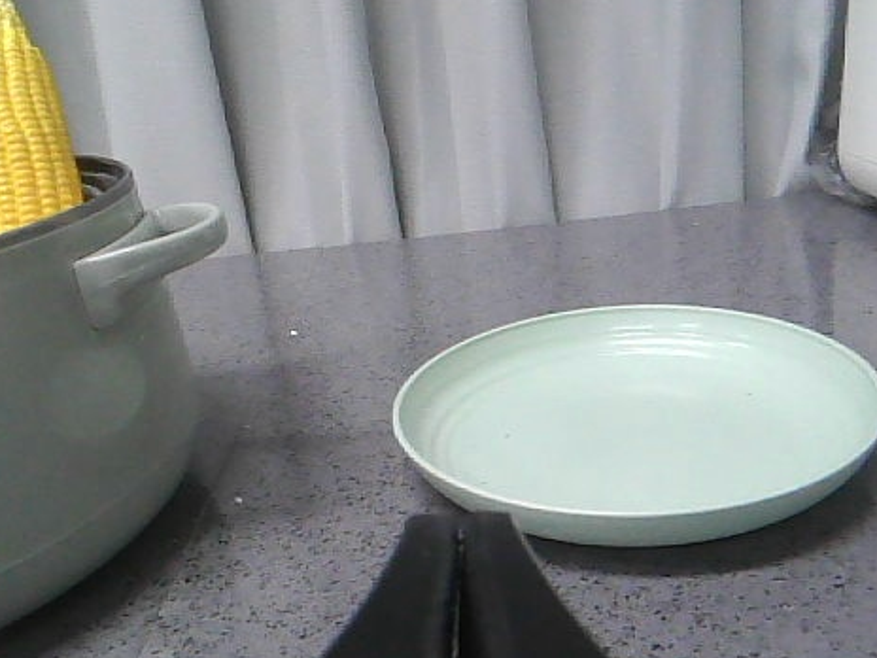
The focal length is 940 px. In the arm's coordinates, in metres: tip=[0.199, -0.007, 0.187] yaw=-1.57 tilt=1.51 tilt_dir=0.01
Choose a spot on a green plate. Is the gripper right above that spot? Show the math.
Green plate: pixel (641, 420)
Spot straight below the gripper: below the image
Error right in the image ≈ 0.070 m
Error up in the image ≈ 0.267 m
Image right, in the arm's axes = (cos(yaw), sin(yaw)) = (cos(-1.57), sin(-1.57)) = (0.001, -1.000)
Image up, in the arm's axes = (-sin(yaw), cos(yaw)) = (1.000, 0.001)
Move = error right · image right + error up · image up = 0.070 · (0.001, -1.000) + 0.267 · (1.000, 0.001) = (0.267, -0.070) m
Target = tip + move = (0.199, -0.007) + (0.267, -0.070) = (0.466, -0.077) m
Distance to move = √(0.267² + (-0.070)²) = 0.276 m
Lined up (within 0.02 m)? 0.276 ≥ 0.02, so no
